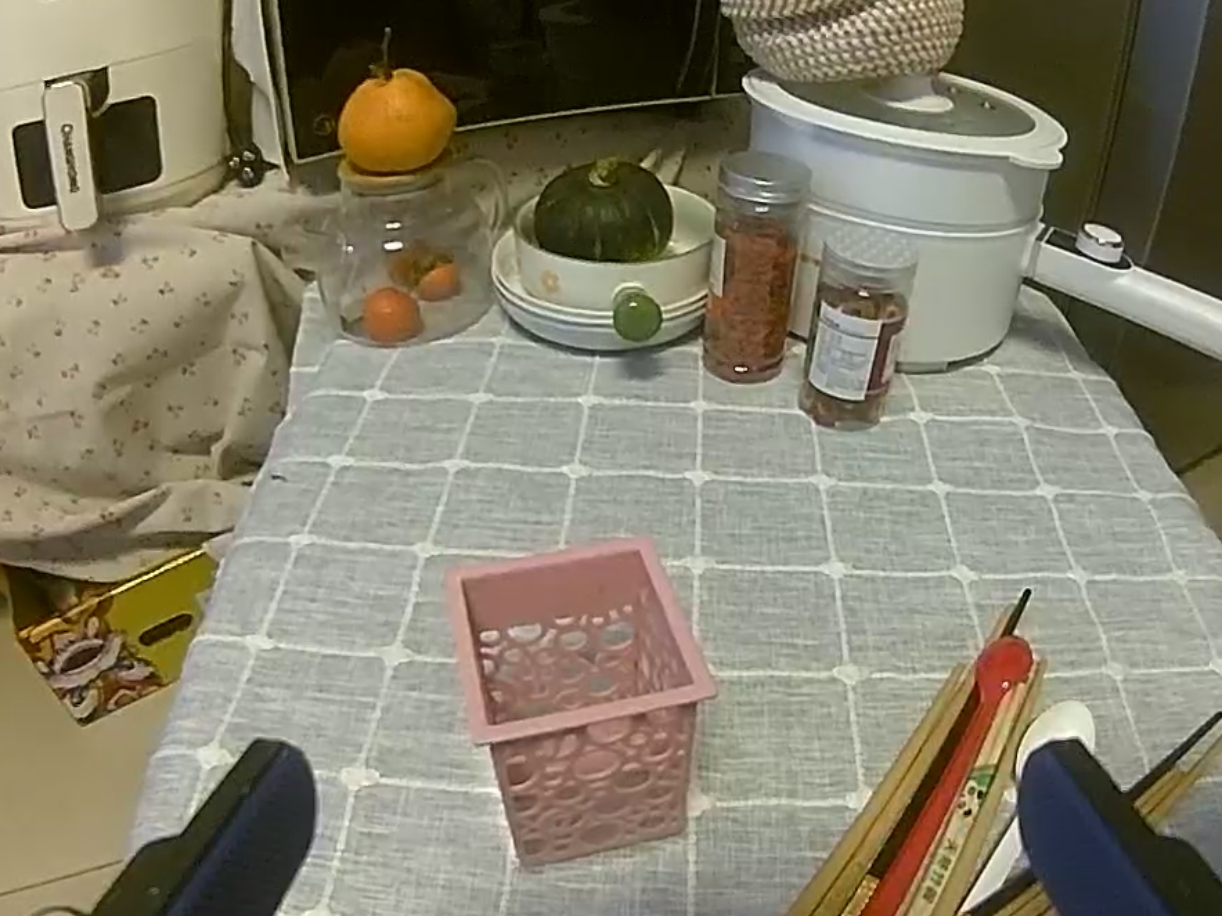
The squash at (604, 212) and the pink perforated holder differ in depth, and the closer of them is the pink perforated holder.
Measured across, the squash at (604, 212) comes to 97 mm.
